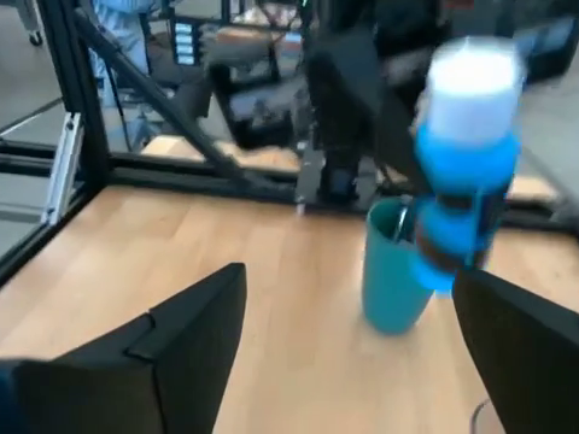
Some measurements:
[request] does the gripper's pointing line pass within 1 inch of the small blue bottle
[reply] no
